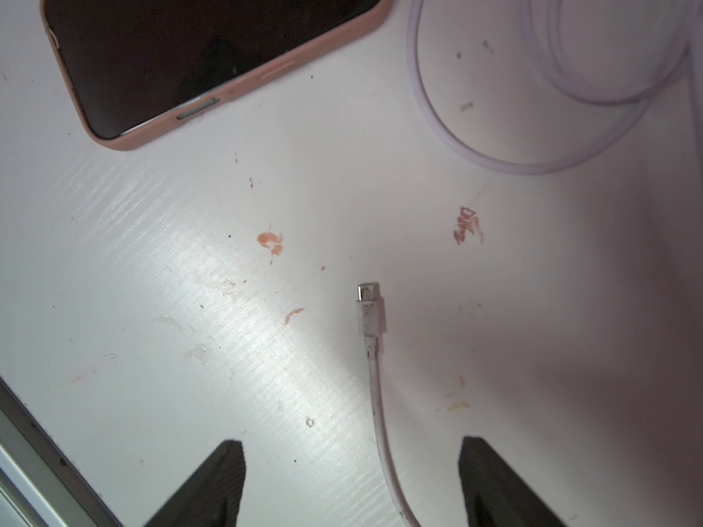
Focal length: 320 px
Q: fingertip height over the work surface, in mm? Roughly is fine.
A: 63 mm
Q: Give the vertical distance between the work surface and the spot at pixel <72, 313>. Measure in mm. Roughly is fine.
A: 0 mm
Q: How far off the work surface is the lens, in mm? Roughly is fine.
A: 153 mm
